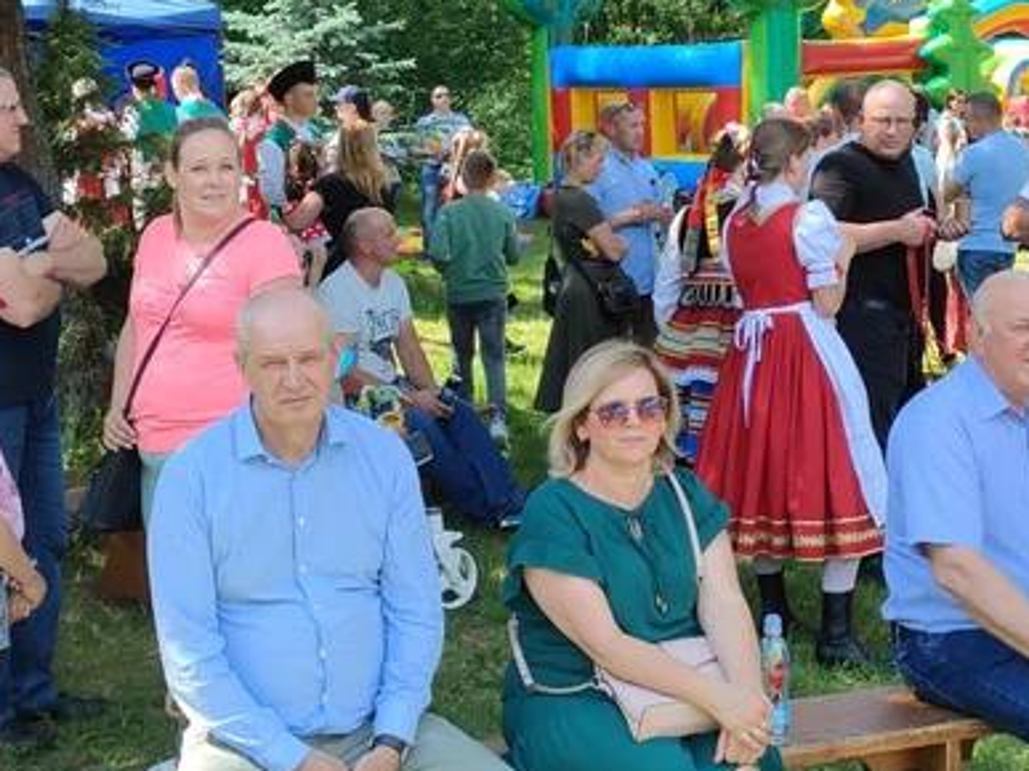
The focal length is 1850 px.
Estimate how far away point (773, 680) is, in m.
3.756
